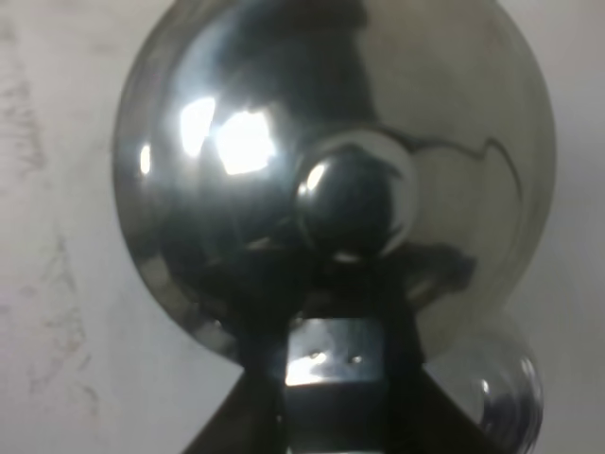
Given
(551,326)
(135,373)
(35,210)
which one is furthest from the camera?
(551,326)

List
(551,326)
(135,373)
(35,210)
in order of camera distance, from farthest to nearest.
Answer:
(551,326), (35,210), (135,373)

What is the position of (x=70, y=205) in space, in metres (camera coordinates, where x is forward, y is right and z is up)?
(0.261, -0.105, 0.010)

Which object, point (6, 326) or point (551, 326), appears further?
point (551, 326)

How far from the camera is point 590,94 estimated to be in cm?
29.9

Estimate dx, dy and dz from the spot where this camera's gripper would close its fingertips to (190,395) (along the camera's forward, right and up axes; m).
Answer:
(0.167, -0.059, -0.053)

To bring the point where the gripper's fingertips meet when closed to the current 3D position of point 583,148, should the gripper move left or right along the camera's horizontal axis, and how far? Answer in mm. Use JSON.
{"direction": "right", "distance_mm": 143}

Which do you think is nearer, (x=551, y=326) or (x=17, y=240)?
(x=17, y=240)

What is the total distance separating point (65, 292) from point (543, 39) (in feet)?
0.855

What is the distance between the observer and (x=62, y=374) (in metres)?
0.274

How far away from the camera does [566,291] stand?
31.7 cm

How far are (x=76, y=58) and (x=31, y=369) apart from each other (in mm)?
143

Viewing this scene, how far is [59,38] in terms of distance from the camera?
0.249 m

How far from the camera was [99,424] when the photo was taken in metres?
0.093

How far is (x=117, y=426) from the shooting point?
0.100 m

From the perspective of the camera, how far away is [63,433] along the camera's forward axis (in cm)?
8.7

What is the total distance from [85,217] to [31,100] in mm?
55

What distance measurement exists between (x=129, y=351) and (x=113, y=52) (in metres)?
0.138

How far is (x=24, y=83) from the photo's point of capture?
250 millimetres

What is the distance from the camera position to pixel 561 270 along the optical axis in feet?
1.031

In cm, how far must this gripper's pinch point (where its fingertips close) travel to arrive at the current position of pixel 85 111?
18.6

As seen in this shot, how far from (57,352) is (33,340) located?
0.038ft

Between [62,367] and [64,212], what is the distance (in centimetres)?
7.4

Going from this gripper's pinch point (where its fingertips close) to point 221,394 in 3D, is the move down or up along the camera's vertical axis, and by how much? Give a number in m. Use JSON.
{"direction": "down", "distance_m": 0.053}

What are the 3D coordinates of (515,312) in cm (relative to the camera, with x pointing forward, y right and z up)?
(31.4, 11.4, -4.5)

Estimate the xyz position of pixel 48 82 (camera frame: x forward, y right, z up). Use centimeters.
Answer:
(25.1, -11.1, 6.3)

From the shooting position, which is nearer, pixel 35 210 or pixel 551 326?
pixel 35 210
